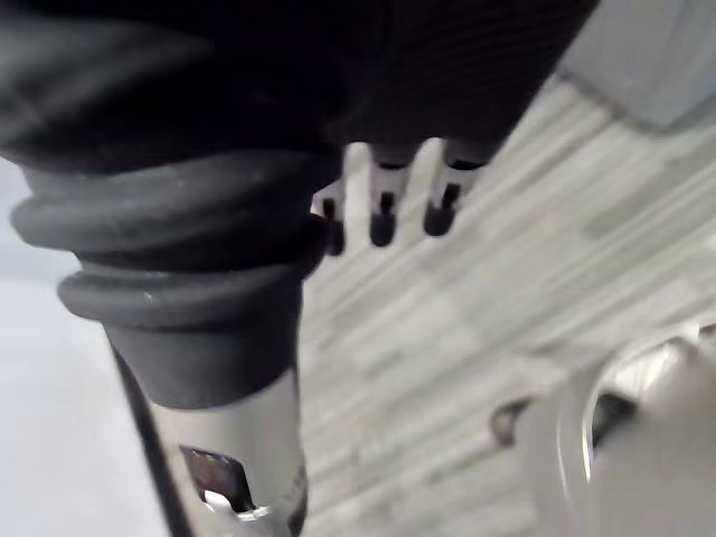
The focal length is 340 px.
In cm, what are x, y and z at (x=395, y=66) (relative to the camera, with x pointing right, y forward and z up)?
(0.7, 5.4, 3.5)

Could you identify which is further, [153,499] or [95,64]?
[153,499]

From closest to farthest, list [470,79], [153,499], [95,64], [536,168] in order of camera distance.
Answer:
[95,64] < [470,79] < [536,168] < [153,499]

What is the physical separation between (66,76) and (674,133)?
766 mm

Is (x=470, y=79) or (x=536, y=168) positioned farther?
(x=536, y=168)

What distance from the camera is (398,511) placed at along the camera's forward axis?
58.0 centimetres

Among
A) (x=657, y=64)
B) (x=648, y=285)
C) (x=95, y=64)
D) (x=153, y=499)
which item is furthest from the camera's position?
(x=153, y=499)

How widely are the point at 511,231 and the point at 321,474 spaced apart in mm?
577

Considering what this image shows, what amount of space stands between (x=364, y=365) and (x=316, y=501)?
0.903ft

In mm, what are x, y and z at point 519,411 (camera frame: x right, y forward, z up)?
(268, 535, -204)

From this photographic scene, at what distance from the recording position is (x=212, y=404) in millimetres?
68

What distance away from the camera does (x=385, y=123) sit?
0.072 m

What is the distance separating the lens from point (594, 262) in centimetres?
54.0

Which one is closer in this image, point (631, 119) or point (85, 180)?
point (85, 180)

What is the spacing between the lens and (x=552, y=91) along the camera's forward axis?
24.12 inches

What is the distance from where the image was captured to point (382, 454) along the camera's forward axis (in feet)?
1.997

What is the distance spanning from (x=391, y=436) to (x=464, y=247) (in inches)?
14.47

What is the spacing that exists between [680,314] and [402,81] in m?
0.637

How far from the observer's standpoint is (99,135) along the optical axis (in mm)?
41

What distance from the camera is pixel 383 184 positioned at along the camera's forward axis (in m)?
0.149

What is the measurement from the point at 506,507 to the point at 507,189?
1.721ft

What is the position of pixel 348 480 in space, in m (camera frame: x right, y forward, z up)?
(-0.003, 0.627, -0.368)

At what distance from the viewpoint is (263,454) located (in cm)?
8.3
